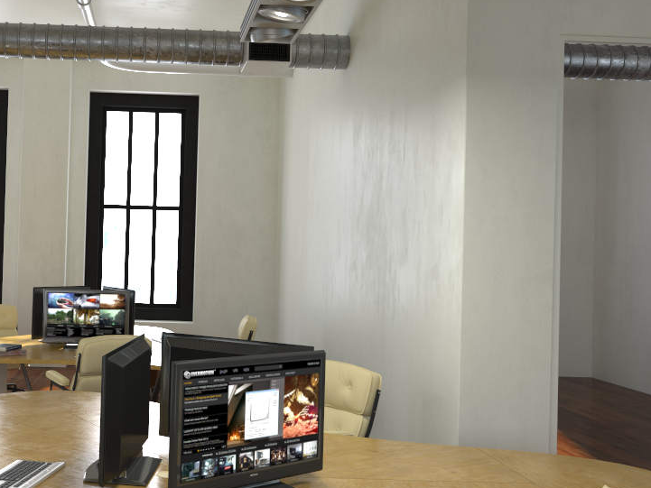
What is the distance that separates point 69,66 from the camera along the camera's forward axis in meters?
10.8

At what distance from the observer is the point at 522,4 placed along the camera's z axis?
16.3 ft

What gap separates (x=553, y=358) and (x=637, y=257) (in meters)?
7.21

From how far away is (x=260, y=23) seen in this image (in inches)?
164

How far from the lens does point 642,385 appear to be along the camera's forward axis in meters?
11.4

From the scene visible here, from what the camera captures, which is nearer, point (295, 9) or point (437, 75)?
point (295, 9)

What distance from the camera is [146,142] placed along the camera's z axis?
18.8 meters

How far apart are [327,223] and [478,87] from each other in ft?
12.0

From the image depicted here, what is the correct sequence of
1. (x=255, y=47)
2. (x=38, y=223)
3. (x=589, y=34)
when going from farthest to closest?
(x=38, y=223), (x=255, y=47), (x=589, y=34)

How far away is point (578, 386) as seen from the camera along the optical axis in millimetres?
11638

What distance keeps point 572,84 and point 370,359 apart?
7485 millimetres

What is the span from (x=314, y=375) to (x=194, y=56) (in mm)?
4738

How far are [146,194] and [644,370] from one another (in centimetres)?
1147

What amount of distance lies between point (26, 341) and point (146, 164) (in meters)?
11.7

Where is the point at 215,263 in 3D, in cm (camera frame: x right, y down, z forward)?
(-158, 29, 1144)

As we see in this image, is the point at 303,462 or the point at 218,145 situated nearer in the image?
the point at 303,462

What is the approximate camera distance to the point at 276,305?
11.4 meters

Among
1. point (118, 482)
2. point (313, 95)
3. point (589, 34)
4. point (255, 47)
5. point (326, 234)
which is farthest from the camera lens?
point (313, 95)

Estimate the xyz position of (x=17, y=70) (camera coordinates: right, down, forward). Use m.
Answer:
(-4.35, -2.48, 10.84)

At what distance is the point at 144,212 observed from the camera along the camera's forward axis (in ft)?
61.5

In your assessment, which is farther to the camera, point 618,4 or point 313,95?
point 313,95

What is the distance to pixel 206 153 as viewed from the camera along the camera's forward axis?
11.4m

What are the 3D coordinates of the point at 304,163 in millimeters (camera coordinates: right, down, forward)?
(-259, -960, 9668)
